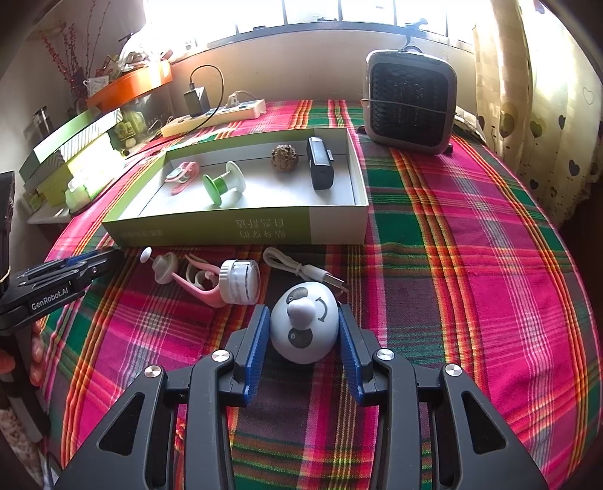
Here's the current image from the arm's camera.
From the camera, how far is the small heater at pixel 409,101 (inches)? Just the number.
8.0
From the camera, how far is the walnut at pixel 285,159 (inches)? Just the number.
8.6
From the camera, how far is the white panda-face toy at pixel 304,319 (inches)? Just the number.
4.2
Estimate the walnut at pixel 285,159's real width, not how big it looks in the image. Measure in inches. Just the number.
1.1
